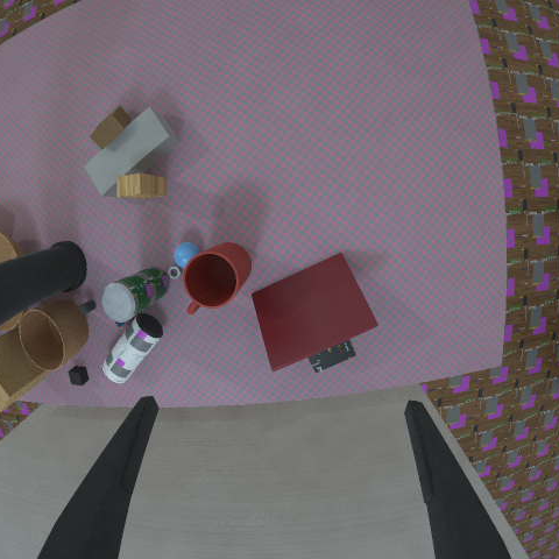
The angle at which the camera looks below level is 78°.
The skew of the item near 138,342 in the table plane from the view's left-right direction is 47°.
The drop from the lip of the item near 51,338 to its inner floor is 8.1cm.
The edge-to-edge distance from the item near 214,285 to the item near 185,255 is 0.8cm.
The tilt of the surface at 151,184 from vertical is 0°.
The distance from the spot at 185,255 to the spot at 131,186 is 12.8cm.
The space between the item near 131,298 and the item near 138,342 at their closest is 2.5cm.
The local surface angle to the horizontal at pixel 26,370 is 90°.
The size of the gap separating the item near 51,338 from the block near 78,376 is 3.3cm.
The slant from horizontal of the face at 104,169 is 0°.
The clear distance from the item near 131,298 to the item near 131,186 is 11.0cm.
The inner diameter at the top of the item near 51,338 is 10.6cm.
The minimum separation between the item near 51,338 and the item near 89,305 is 1.6cm.
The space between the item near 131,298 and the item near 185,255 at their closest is 3.3cm.
